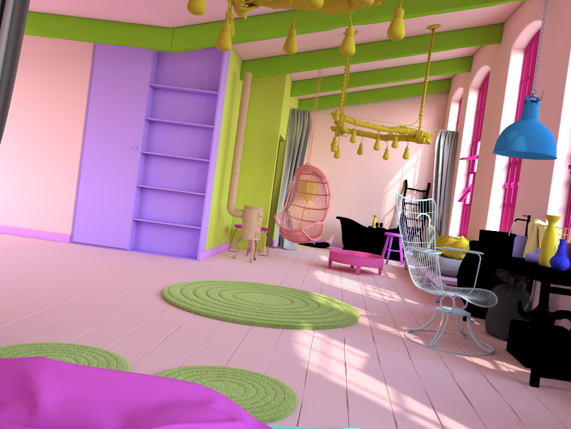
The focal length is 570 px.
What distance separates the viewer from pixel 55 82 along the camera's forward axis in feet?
26.7

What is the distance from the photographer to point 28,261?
6.32m

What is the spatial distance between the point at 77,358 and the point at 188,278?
3.27 m

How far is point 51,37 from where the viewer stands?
8114 millimetres

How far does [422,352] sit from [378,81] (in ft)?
24.3

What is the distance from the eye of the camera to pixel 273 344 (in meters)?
4.19

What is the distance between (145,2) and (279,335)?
3967 mm

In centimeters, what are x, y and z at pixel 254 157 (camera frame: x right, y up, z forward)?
(-54, 100, 1011)

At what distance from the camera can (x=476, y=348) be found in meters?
4.87

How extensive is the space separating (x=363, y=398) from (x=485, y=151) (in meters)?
6.47

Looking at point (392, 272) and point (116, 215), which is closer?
point (116, 215)

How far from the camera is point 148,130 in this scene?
825 cm

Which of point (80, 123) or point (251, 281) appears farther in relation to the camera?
point (80, 123)

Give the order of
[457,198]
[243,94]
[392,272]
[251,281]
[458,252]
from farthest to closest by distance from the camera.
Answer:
[457,198]
[392,272]
[243,94]
[458,252]
[251,281]

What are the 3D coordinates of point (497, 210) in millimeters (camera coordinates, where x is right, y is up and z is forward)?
(3064, 56, 8220)

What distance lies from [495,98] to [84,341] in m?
7.16

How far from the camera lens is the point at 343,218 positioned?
12.0 metres

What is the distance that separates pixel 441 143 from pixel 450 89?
2203mm

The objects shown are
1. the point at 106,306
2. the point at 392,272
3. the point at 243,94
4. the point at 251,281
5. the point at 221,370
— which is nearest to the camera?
the point at 221,370

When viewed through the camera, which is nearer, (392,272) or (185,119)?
(185,119)

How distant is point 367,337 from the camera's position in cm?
477

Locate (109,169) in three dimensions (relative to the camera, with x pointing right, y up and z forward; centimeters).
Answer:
(-245, 63, 807)

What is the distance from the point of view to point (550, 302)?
5.50 metres
